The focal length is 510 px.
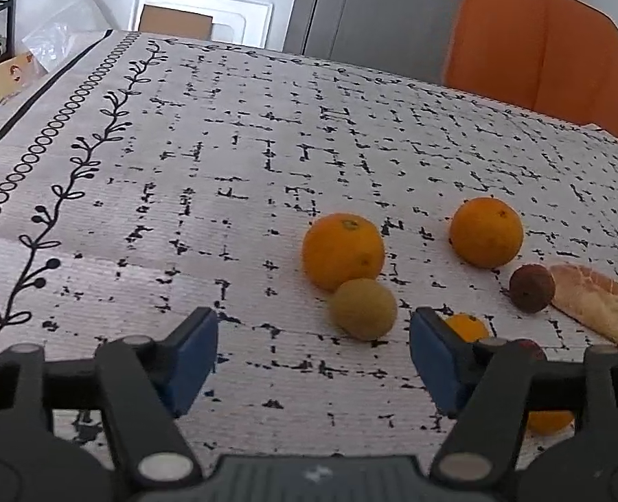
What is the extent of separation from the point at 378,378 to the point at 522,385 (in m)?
0.124

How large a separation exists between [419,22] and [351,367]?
5.497 feet

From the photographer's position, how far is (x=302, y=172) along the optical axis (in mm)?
310

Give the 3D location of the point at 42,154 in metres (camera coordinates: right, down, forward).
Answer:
(-0.153, -0.052, 0.261)

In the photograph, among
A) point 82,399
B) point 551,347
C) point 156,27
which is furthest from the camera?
point 156,27

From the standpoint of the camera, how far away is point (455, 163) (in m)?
0.371

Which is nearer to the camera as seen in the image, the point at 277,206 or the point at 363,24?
the point at 277,206

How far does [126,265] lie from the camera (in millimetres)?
212

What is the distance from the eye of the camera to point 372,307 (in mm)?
208

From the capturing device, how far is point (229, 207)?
261 millimetres

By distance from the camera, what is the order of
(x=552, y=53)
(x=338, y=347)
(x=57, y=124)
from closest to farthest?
(x=338, y=347)
(x=57, y=124)
(x=552, y=53)

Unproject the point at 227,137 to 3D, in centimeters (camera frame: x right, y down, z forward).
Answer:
(-5.4, -7.4, 32.7)

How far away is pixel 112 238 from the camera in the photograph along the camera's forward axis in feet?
0.737

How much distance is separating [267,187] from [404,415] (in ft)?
0.493

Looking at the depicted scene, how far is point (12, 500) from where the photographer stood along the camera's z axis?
5.0 centimetres

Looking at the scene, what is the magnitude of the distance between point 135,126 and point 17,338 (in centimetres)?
18.7

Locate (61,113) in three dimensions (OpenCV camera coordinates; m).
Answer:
(-0.165, -0.088, 0.303)

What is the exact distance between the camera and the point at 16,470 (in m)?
0.056

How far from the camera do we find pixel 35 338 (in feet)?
0.564

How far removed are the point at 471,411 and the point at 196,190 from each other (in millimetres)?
216

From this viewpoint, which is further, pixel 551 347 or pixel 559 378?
pixel 551 347

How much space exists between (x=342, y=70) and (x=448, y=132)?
0.473 ft

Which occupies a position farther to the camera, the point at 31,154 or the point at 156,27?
the point at 156,27
